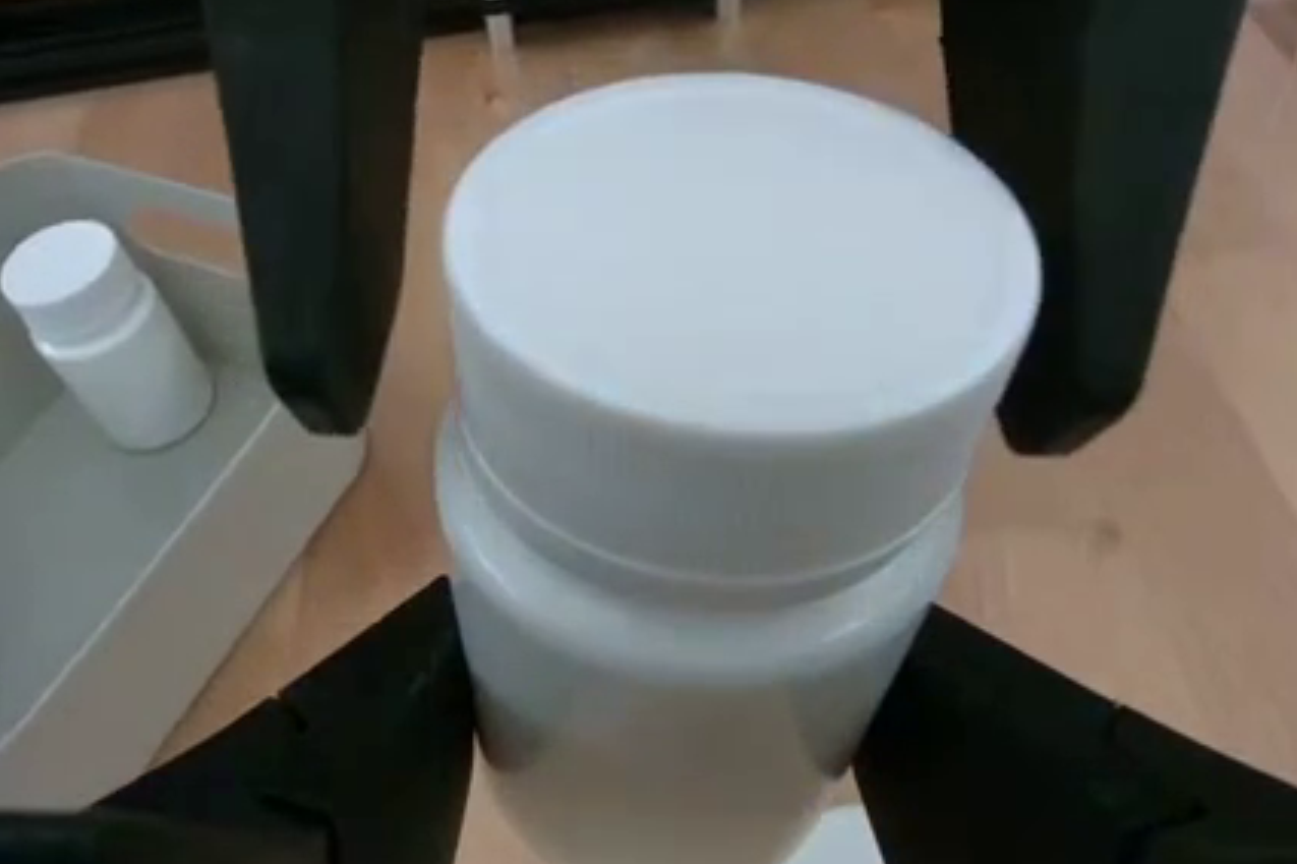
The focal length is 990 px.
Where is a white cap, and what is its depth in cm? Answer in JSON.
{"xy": [743, 254], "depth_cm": 5.9}
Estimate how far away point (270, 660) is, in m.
0.283
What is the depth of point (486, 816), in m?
0.249
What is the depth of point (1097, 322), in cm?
7.0
